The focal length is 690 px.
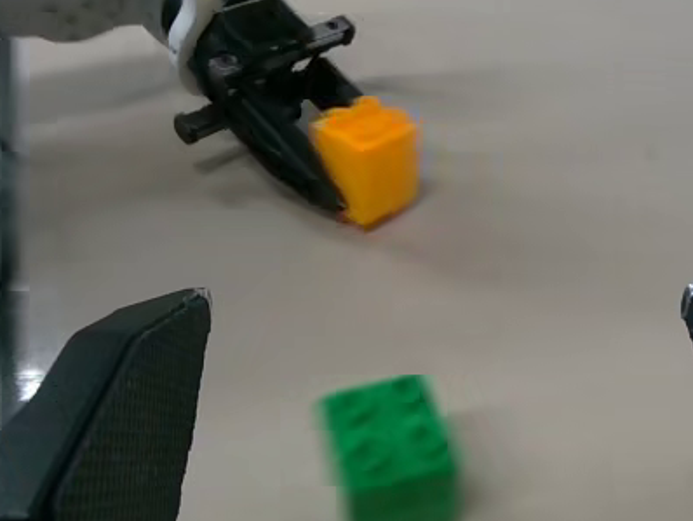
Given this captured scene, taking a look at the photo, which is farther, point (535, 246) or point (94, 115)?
point (94, 115)

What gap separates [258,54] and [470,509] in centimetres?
21.2

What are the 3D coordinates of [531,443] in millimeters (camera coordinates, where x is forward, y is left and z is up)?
(208, -57, -56)

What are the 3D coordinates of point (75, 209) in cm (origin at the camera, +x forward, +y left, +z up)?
(32.0, 12.3, 2.3)

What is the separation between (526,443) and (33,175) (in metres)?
0.266

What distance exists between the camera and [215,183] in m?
0.325

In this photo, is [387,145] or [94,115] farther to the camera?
[94,115]

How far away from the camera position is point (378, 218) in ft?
0.969

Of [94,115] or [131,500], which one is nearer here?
[131,500]

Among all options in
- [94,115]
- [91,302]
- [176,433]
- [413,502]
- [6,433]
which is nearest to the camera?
[6,433]

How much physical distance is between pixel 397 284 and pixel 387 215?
0.142ft

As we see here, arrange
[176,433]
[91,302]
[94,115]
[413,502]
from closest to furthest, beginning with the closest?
[176,433], [413,502], [91,302], [94,115]

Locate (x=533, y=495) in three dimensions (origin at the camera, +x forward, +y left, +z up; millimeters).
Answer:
(196, -54, -67)

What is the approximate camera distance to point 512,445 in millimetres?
209

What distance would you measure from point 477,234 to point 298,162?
0.081 meters

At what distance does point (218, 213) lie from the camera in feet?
1.009

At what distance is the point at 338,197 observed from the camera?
0.948 feet

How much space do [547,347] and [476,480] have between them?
5.7cm

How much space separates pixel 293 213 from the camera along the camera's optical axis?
303 millimetres

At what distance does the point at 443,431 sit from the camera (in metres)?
0.179

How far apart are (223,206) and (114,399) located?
9.72 inches

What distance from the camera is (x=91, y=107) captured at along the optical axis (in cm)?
38.4

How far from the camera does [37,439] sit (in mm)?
63
